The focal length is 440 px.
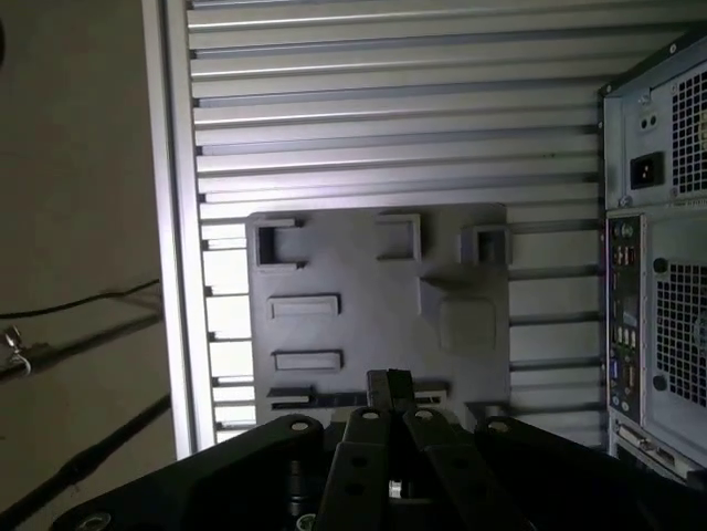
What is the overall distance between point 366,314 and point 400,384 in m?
0.21

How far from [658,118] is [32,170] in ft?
4.57

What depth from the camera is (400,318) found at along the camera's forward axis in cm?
36.4

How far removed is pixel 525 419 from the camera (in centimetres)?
37.7

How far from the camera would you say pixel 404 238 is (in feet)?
1.18

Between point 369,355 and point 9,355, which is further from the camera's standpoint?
point 9,355

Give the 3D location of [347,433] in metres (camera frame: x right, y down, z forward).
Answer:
(-0.002, 0.040, 0.108)

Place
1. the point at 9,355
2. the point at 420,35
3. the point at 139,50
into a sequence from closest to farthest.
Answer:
the point at 420,35
the point at 9,355
the point at 139,50

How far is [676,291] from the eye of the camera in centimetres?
28.0

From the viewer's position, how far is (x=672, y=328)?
28.6 cm

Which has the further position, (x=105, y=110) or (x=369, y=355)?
(x=105, y=110)

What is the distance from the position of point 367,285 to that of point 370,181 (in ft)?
0.28

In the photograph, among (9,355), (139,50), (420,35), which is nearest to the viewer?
(420,35)

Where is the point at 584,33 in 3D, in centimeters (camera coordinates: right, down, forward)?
(19.0, -19.4, 35.5)

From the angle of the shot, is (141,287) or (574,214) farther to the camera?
(141,287)

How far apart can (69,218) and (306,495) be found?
132.0 cm

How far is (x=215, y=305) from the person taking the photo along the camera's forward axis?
0.37 meters

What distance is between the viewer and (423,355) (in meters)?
0.37

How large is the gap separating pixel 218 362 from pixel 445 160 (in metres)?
0.26

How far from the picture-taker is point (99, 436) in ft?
3.93

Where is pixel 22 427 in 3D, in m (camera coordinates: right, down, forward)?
(-0.918, 0.435, 1.195)

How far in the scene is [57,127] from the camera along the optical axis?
115.6cm

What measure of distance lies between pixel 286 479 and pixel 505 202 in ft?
1.03
